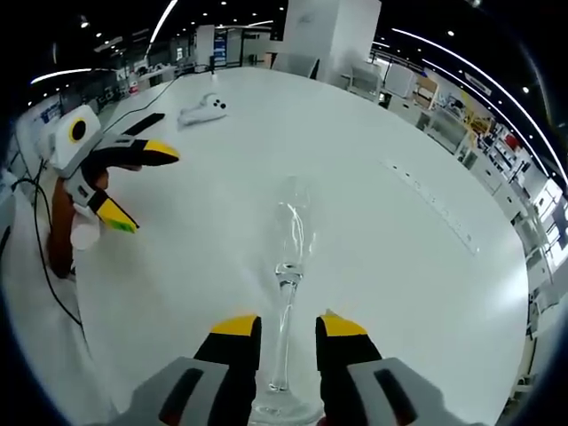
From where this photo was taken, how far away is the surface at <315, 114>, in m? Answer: 0.499 metres or so.
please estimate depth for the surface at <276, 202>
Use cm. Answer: It's roughly 25.6 centimetres from the lens.
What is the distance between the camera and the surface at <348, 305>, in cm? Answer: It's about 18.2 centimetres away.
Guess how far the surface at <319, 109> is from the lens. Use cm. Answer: The depth is 54.0 centimetres.
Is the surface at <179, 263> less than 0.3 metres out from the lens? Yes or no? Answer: Yes
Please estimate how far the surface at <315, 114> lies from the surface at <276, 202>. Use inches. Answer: My estimate is 15.9 inches.
